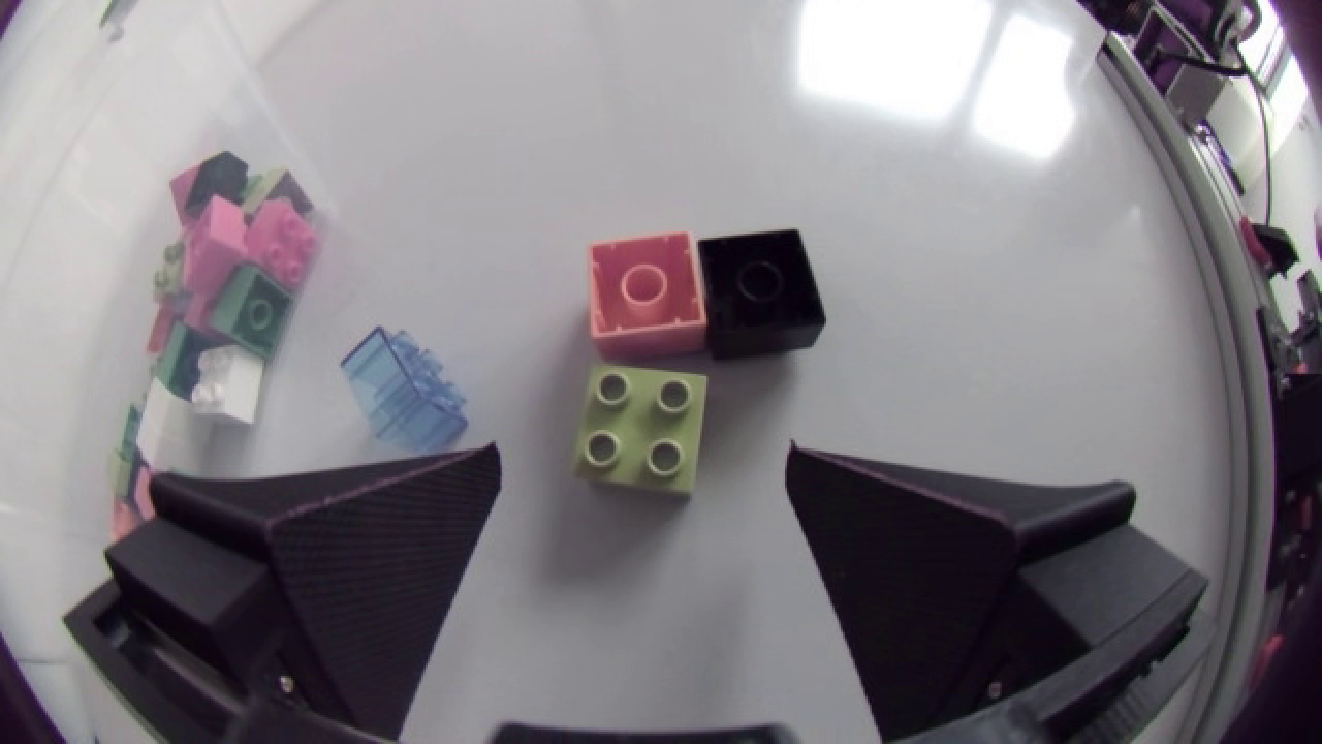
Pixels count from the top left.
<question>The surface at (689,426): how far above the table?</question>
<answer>0.8in</answer>
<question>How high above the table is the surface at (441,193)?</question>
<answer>0.0in</answer>
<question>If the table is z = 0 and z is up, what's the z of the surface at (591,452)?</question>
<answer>0.8in</answer>
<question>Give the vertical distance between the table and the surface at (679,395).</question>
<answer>0.8in</answer>
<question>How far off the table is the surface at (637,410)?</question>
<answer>0.8in</answer>
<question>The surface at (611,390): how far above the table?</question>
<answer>0.8in</answer>
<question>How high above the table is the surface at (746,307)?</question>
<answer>0.8in</answer>
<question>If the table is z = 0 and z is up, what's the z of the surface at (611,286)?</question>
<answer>0.7in</answer>
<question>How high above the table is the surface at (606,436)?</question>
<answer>0.9in</answer>
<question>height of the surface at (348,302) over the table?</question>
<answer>0.0in</answer>
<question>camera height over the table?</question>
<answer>5.4in</answer>
